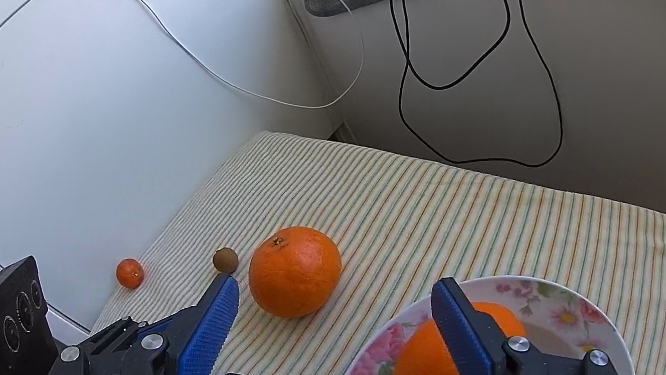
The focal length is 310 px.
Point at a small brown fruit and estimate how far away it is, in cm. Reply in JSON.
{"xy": [225, 260], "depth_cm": 28.4}
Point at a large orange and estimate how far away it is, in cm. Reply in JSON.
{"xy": [294, 271], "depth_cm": 20.3}
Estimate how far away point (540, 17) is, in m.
0.248
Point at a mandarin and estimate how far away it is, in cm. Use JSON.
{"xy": [130, 272], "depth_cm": 32.5}
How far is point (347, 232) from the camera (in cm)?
27.2
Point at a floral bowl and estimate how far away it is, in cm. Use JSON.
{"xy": [581, 309], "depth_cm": 12.5}
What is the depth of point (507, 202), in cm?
22.7
